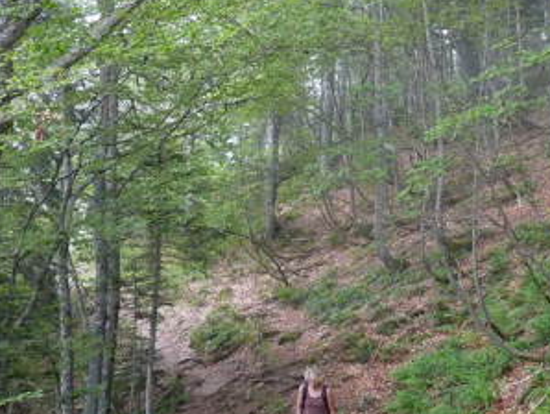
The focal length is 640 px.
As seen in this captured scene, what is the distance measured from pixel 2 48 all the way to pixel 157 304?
5.39m

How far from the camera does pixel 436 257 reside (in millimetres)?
13750

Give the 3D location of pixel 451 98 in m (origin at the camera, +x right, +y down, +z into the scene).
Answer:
(3.00, -1.84, 10.51)

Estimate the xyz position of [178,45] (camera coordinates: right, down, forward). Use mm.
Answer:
(-1306, -2207, 8500)

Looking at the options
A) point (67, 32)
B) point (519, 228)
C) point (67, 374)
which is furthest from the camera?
point (519, 228)

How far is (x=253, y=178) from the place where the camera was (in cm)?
1717

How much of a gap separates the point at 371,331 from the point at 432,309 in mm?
1337

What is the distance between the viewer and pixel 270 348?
14249 millimetres

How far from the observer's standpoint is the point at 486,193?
52.4 feet

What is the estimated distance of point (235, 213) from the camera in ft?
49.5

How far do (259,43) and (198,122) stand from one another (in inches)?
77.3

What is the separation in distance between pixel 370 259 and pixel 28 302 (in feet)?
29.4

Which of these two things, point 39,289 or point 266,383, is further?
point 266,383

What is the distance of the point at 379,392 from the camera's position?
10442 millimetres

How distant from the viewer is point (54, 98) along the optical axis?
10.3 metres

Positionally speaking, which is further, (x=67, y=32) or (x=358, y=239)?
(x=358, y=239)

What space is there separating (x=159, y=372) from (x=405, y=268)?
5934 mm

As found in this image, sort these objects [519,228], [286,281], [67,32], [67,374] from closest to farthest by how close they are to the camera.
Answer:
[67,32], [67,374], [519,228], [286,281]

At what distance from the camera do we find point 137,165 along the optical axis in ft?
37.0

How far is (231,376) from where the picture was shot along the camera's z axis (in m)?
14.0

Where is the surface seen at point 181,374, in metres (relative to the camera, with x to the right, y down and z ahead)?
(-1.99, 3.54, 14.53)

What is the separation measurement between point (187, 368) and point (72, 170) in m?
6.57

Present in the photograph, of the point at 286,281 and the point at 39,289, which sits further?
the point at 286,281
